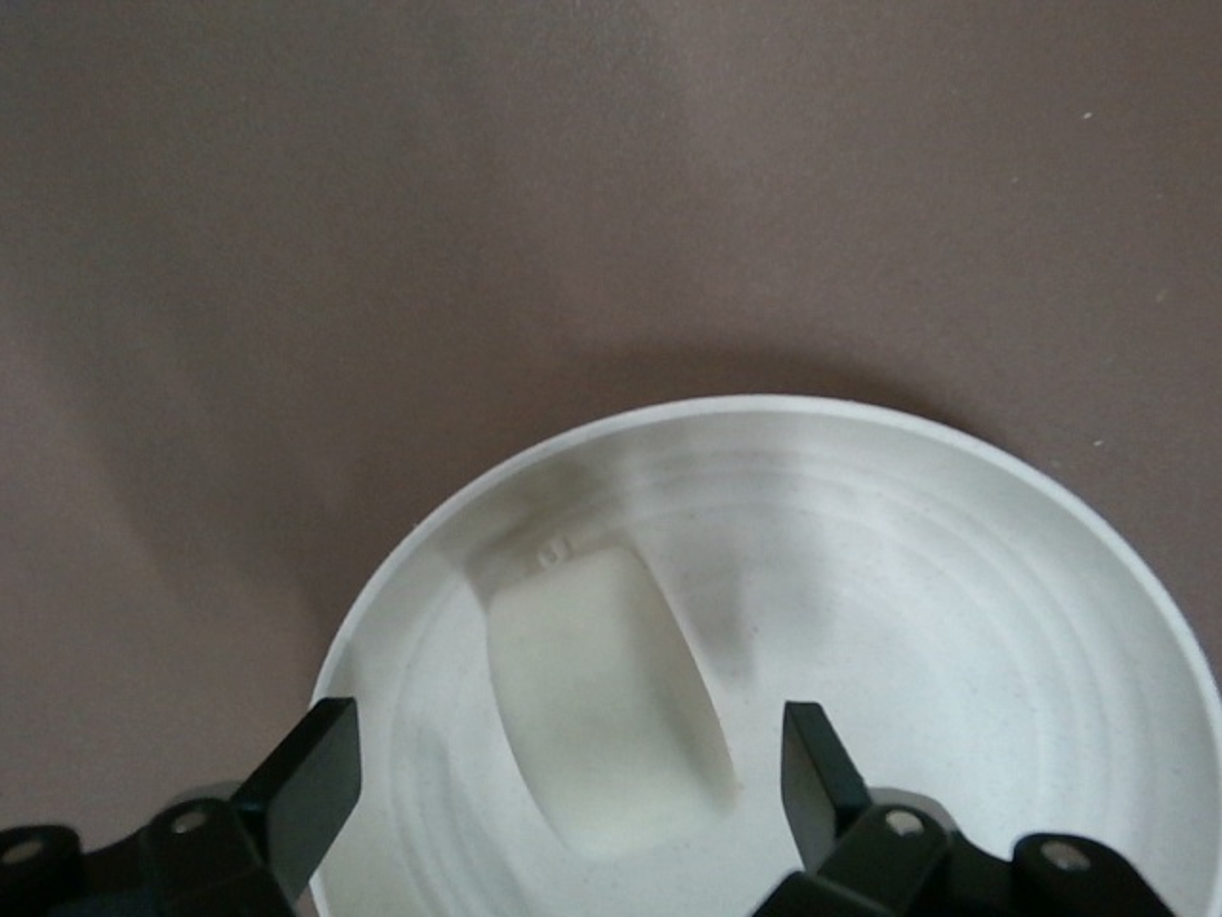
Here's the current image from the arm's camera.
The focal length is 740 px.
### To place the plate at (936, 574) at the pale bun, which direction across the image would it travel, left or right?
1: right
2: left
2: left

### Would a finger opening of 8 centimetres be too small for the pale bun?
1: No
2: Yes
1: No

